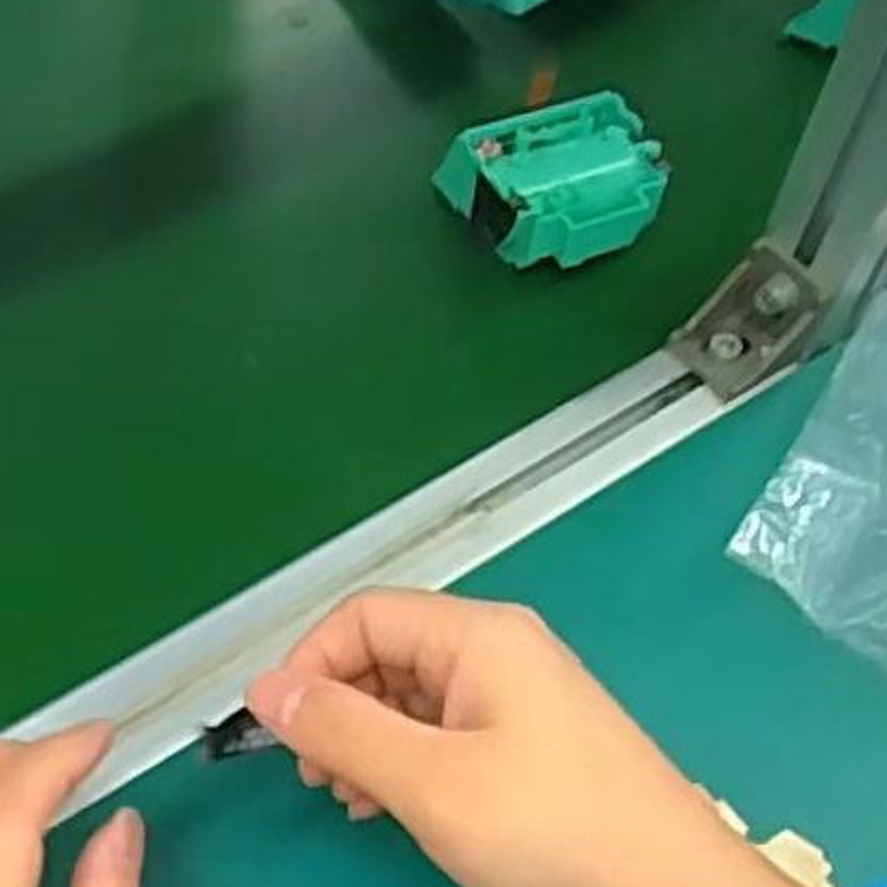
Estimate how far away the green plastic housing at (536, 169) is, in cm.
54.1
